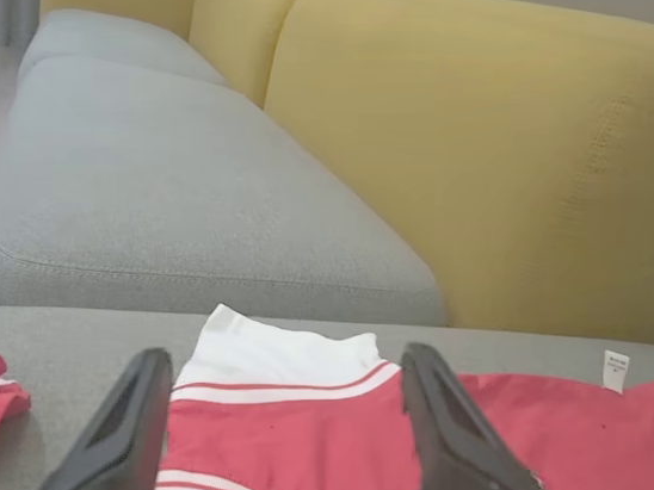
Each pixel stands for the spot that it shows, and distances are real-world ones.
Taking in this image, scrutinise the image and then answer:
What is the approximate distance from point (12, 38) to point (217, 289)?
10.952 ft

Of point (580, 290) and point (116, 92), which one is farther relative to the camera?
point (116, 92)

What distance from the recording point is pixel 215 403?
317 mm

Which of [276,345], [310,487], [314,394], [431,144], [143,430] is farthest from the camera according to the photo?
[431,144]

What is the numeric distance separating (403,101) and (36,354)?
76.7 cm

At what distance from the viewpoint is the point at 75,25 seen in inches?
77.32

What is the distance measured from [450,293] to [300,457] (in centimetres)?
54.1

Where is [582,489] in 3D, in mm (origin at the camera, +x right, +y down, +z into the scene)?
(153, 146, 342)

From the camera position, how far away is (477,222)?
0.78m

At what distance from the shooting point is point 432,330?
0.54 meters

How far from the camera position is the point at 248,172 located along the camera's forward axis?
83.1cm

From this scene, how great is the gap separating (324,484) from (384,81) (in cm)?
86.6

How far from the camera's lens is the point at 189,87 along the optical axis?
4.514 ft

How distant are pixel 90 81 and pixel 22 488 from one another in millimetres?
1063

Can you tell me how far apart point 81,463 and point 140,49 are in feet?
6.21

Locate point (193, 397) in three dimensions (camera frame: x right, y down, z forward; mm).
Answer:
(-74, 85, 314)

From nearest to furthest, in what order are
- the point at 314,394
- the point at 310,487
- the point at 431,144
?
the point at 310,487 < the point at 314,394 < the point at 431,144

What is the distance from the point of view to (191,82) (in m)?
1.42

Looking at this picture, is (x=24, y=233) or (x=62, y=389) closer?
(x=62, y=389)

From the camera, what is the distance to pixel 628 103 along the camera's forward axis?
65.6 centimetres

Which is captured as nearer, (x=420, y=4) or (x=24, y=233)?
(x=24, y=233)

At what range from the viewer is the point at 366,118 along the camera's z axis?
1085 mm

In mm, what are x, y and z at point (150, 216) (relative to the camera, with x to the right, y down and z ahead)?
(-192, -31, 631)
